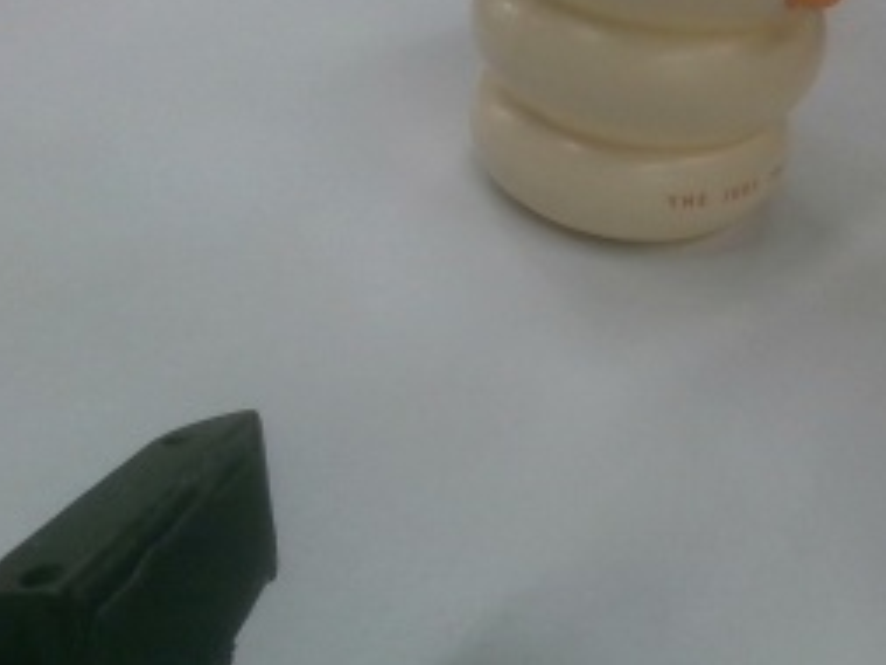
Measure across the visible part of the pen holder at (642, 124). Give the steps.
Physical size ≈ 9.4 cm
Edges: (474, 108), (796, 108)
Size in pixels = 796 − 474 = 322 px
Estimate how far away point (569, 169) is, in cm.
21.5
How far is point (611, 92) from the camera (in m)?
0.19
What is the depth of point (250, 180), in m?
0.24
